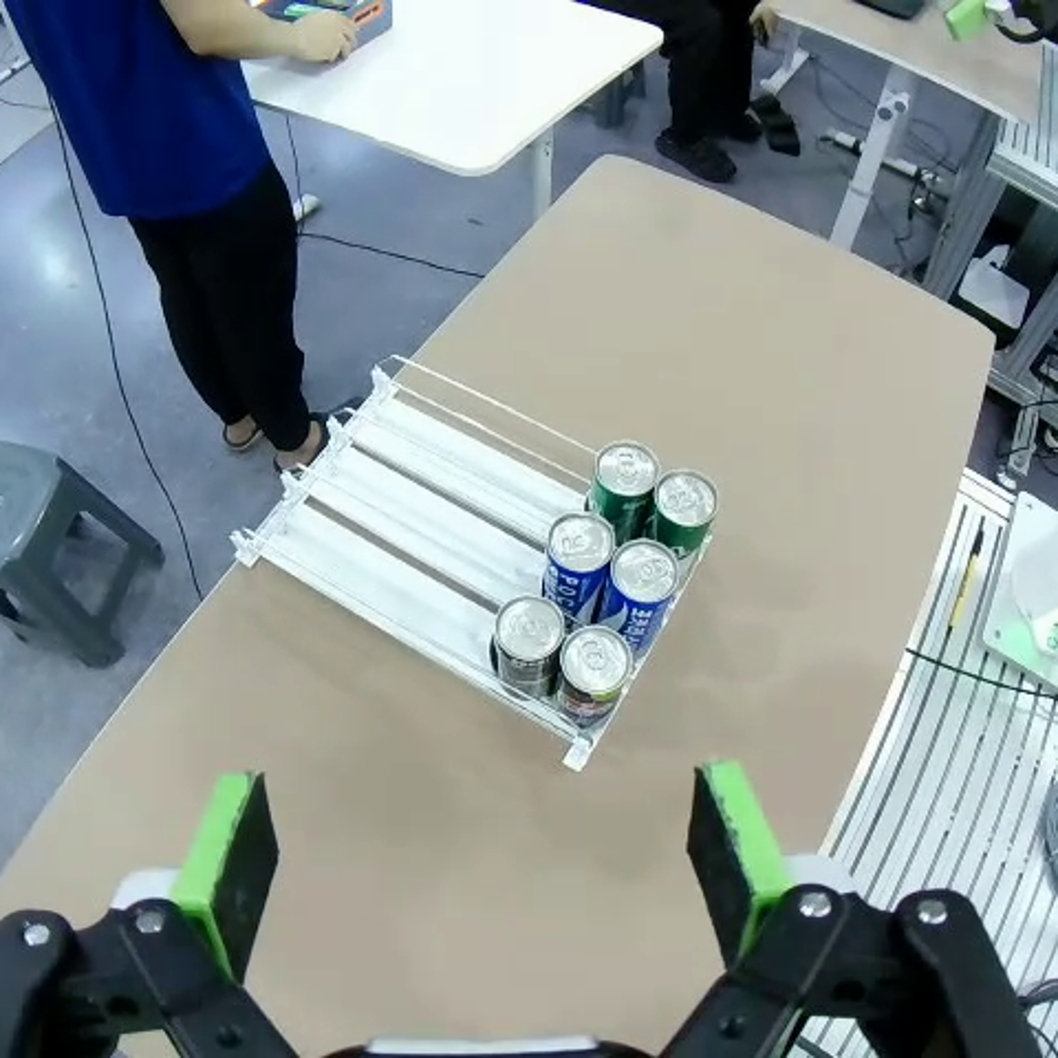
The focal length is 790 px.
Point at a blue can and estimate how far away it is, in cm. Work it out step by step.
Position in the image: (644, 574)
Opposite edges: (607, 588), (669, 603)
Span in the image = √((669 − 607)² + (603 − 588)²) = 64 px
True span ≈ 4.7 cm
Distance from the camera = focal length × true span / span in the image = 790 × 4.7 / 64 = 58.0 cm
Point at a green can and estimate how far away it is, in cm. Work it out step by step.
Position in the image: (624, 468)
Opposite edges: (591, 486), (652, 497)
Span in the image = √((652 − 591)² + (497 − 486)²) = 62 px
True span ≈ 4.8 cm
Distance from the camera = focal length × true span / span in the image = 790 × 4.8 / 62 = 61.2 cm
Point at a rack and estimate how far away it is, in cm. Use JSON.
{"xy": [419, 519], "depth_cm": 75.4}
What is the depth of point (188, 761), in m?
0.66
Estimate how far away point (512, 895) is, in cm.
60.1
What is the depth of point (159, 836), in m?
0.62
